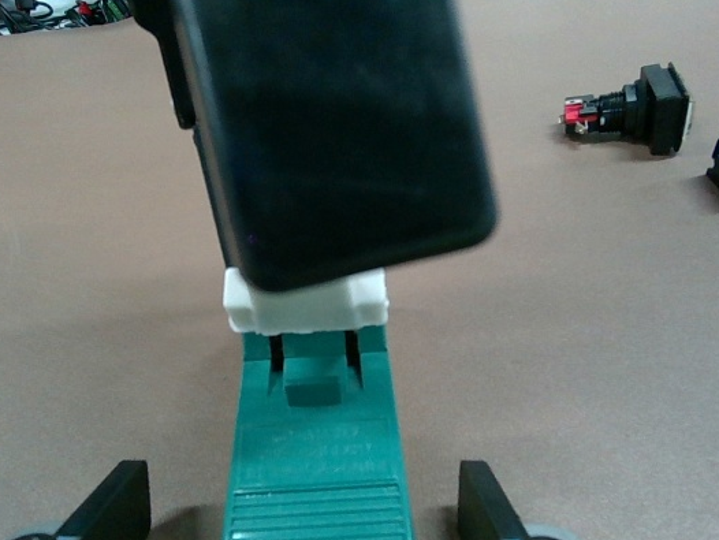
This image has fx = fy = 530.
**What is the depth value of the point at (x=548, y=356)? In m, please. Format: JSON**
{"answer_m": 0.192}

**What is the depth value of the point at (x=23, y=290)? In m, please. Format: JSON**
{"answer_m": 0.235}

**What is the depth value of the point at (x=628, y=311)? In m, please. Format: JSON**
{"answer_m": 0.208}

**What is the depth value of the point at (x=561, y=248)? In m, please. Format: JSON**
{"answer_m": 0.242}

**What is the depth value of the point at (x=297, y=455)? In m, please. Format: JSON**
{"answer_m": 0.127}

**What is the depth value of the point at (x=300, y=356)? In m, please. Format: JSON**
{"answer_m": 0.149}

